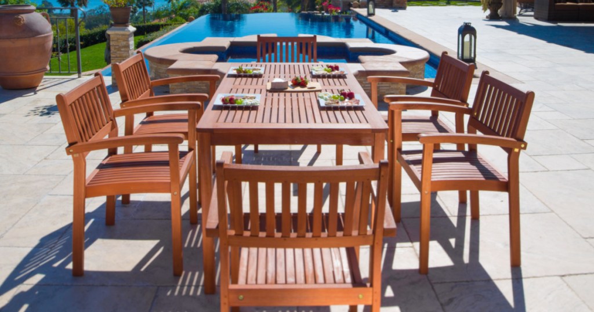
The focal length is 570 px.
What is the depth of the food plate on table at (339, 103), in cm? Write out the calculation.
Edge pixels: (317, 100), (363, 101)
Physical span ≈ 27.0 cm
Apparent span = sqrt((363 - 317)^2 + (101 - 100)^2) = 46 px
Distance = focal length * physical span / apparent span = 570 * 27.0 / 46 = 334.6 cm
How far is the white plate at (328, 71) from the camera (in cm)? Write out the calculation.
Edge pixels: (310, 70), (344, 70)
Physical span ≈ 25.6 cm
Apparent span = 344 - 310 = 34 px
Distance = focal length * physical span / apparent span = 570 * 25.6 / 34 = 429.2 cm
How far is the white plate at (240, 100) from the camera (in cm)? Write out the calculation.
Edge pixels: (214, 100), (260, 101)
Physical span ≈ 27.3 cm
Apparent span = sqrt((260 - 214)^2 + (101 - 100)^2) = 46 px
Distance = focal length * physical span / apparent span = 570 * 27.3 / 46 = 338.3 cm
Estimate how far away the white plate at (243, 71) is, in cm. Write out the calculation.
Edge pixels: (228, 71), (264, 72)
Physical span ≈ 26.5 cm
Apparent span = sqrt((264 - 228)^2 + (72 - 71)^2) = 36 px
Distance = focal length * physical span / apparent span = 570 * 26.5 / 36 = 419.6 cm
